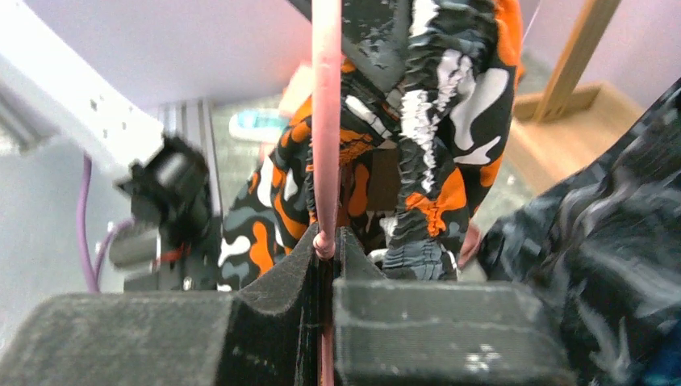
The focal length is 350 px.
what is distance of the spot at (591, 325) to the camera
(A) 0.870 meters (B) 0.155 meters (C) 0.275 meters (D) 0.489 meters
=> (C) 0.275 meters
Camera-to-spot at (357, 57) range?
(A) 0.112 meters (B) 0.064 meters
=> (A) 0.112 meters
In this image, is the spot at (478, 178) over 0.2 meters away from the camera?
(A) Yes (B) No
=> (B) No
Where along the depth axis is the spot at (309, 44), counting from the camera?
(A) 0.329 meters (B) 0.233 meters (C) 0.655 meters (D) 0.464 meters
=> (C) 0.655 meters
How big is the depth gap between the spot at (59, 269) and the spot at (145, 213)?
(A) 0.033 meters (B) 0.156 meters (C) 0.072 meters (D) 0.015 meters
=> (C) 0.072 meters
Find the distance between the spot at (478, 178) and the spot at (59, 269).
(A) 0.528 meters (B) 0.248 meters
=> (A) 0.528 meters
